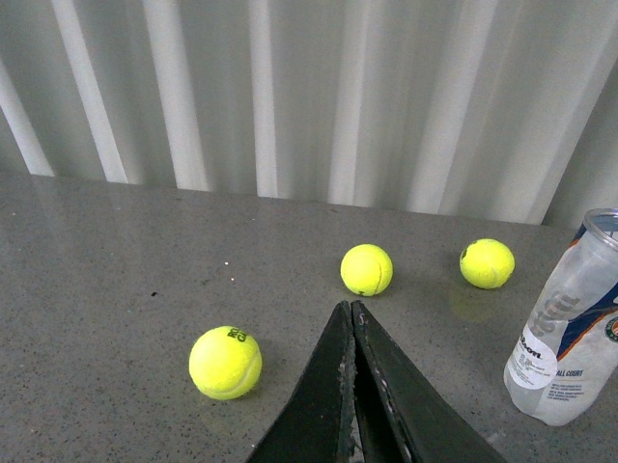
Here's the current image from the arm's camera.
(1) From the camera's point of view, how much farther is point (358, 249) than point (389, 414)?
Solution: My estimate is 43.1 cm.
(2) How far away from the viewer does point (261, 99) sit?
Solution: Around 62.1 cm.
(3) point (153, 103) vs point (445, 13), which is further away
Solution: The farther one is point (153, 103).
(4) How far away from the viewer does point (47, 168) sit?
Solution: Looks like 74.7 cm.
